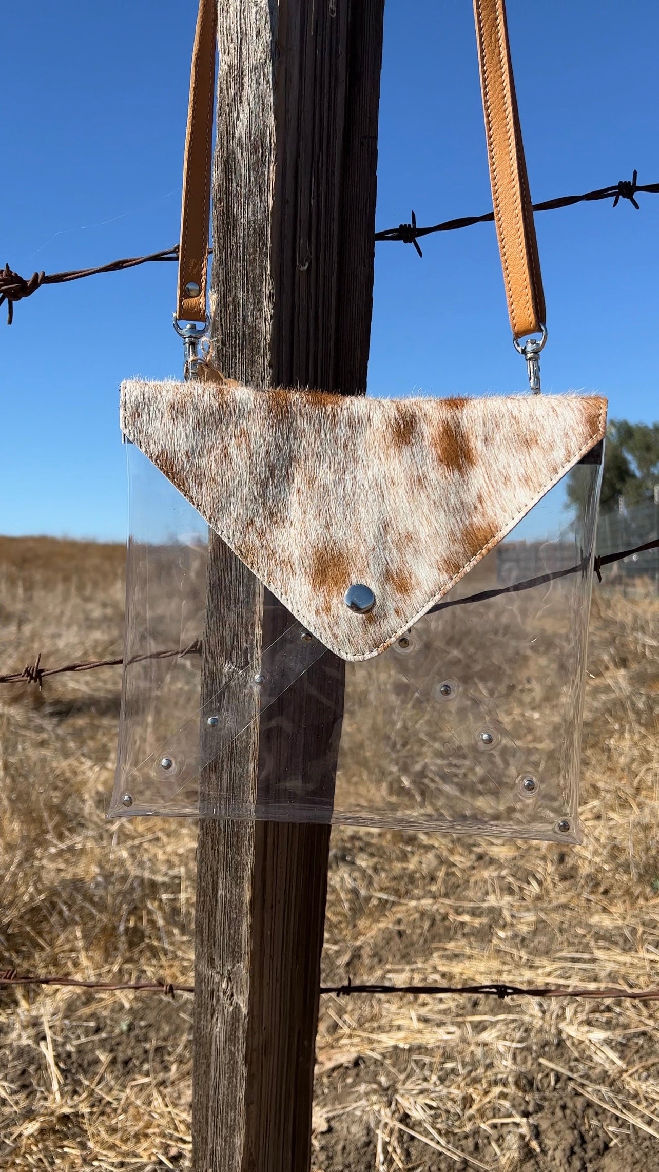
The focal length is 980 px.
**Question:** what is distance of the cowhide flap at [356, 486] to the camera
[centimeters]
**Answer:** 50 centimetres.

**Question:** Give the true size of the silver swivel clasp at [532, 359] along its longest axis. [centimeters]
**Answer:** 4 centimetres.

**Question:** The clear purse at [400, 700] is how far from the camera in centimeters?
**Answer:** 52 centimetres.

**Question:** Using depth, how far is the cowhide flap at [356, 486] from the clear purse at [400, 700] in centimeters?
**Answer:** 12 centimetres.

